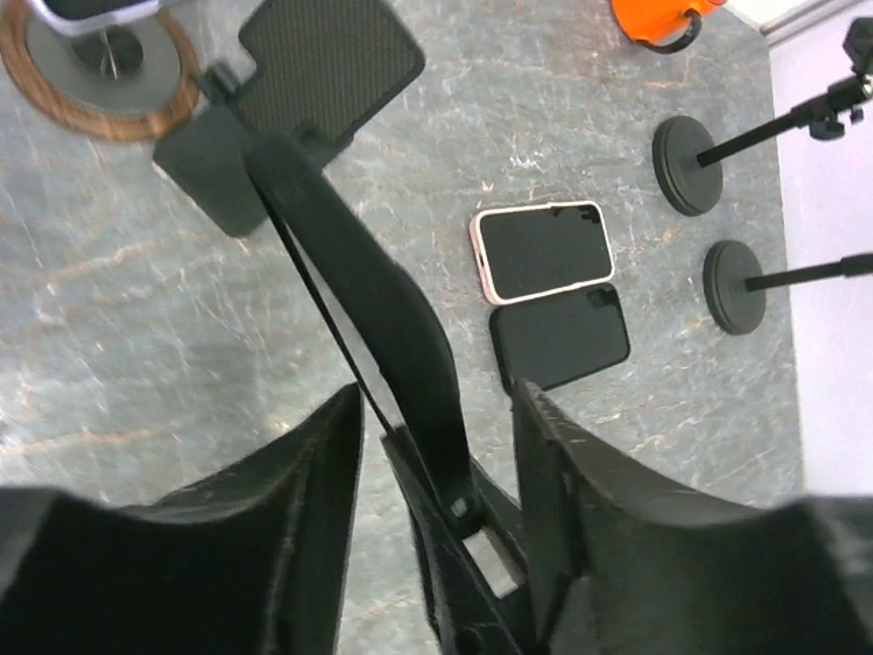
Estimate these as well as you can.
Looking at the phone at pixel 538,251, how wide is it? Answer in inches. Leave out the unit.
3.0
Which has more distance from the camera: the phone at pixel 538,251 or the stand at pixel 734,285?
stand
